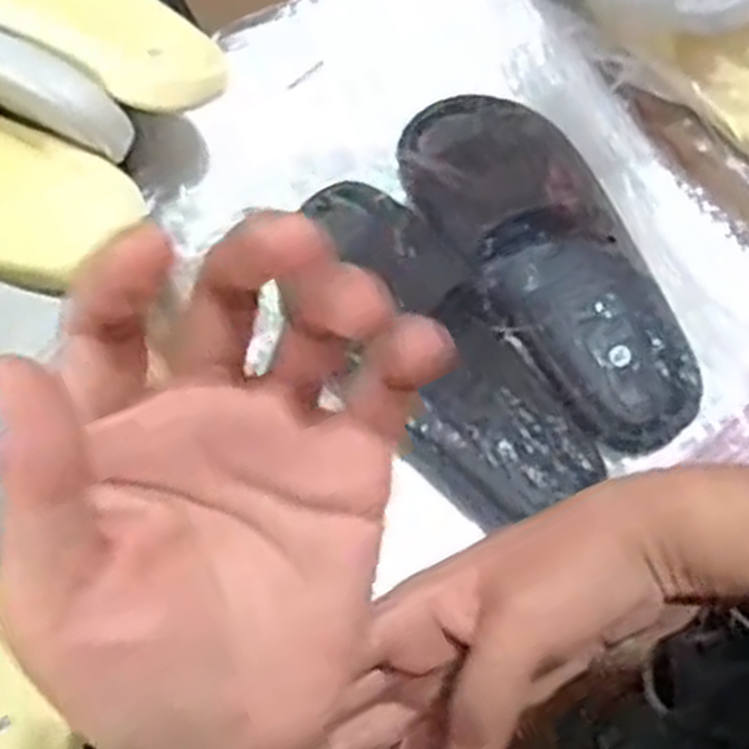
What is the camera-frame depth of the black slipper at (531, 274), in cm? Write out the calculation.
Opposite edges: (436, 101), (681, 433)
Actual size parallel to the image plane ≈ 26.1 cm
Apparent size = sqrt((681 - 436)^2 + (433 - 101)^2) = 413 px
Focal length ≈ 1020 px
Distance = focal length * actual size / apparent size = 1020 * 26.1 / 413 = 64.5 cm
